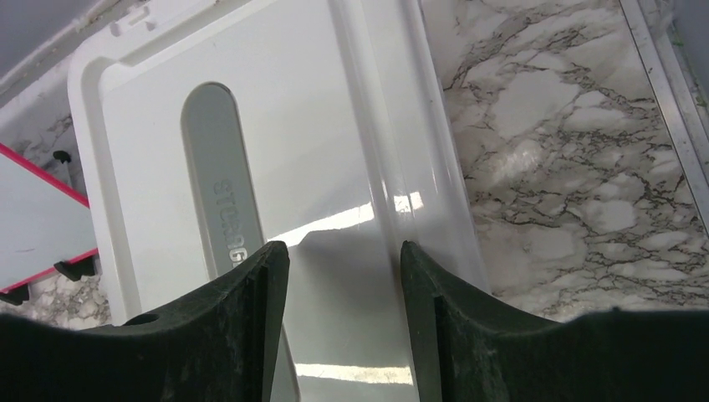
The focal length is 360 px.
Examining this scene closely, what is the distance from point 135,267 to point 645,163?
324mm

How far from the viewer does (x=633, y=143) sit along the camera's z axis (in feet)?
0.781

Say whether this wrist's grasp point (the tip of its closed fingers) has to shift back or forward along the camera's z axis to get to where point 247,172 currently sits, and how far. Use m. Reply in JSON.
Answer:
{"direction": "forward", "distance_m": 0.026}

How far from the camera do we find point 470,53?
274 millimetres

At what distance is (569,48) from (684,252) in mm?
154

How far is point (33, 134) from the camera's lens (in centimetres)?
49.7

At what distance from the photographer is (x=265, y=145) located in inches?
6.74

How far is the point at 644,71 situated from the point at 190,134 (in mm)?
284

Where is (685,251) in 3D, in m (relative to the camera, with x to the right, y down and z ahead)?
(0.211, 0.031, 0.231)

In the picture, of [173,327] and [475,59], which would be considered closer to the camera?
[173,327]

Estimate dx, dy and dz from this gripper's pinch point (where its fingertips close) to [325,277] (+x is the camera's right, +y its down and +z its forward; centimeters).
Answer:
(-0.9, 1.4, 1.3)

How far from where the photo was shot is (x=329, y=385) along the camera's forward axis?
16.2 centimetres

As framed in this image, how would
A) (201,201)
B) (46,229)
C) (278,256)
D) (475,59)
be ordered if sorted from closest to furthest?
1. (278,256)
2. (201,201)
3. (475,59)
4. (46,229)

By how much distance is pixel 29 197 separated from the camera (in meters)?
0.344

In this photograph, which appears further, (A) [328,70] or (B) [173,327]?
(A) [328,70]

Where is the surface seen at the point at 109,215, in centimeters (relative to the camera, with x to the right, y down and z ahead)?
(-14.3, 0.7, 20.8)

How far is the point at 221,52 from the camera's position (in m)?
0.179

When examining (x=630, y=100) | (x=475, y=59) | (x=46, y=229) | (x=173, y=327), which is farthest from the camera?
(x=46, y=229)

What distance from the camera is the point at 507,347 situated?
0.047 m

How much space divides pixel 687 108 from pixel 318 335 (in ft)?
0.888

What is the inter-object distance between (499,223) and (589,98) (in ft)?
0.342

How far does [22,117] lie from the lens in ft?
1.660

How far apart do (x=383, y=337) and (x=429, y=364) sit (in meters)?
0.065

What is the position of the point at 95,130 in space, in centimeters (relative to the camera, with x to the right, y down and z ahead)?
(-15.4, -4.3, 21.2)

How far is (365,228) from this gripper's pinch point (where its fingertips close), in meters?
0.014

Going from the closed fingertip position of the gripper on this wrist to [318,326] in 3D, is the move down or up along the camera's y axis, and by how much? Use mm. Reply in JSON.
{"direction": "down", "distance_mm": 37}
